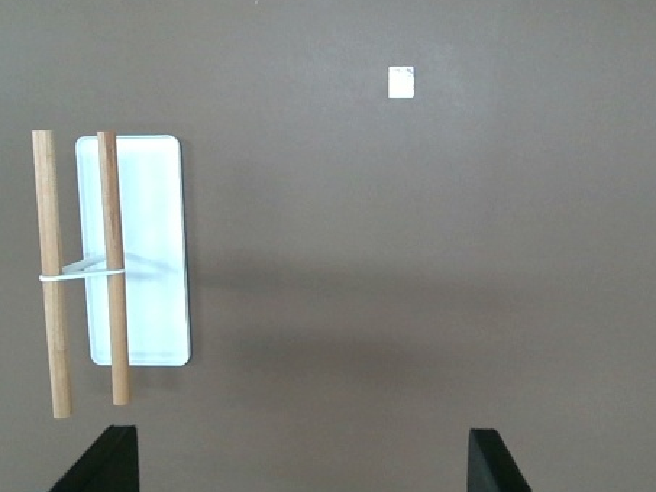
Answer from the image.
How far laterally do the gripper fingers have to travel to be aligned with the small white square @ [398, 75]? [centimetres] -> Right by 6.6 centimetres.
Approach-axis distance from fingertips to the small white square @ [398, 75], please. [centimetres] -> 39.7 centimetres.
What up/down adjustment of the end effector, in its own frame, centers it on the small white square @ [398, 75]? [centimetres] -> Up by 17.5 centimetres.
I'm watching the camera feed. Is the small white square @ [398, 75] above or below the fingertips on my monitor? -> Above.
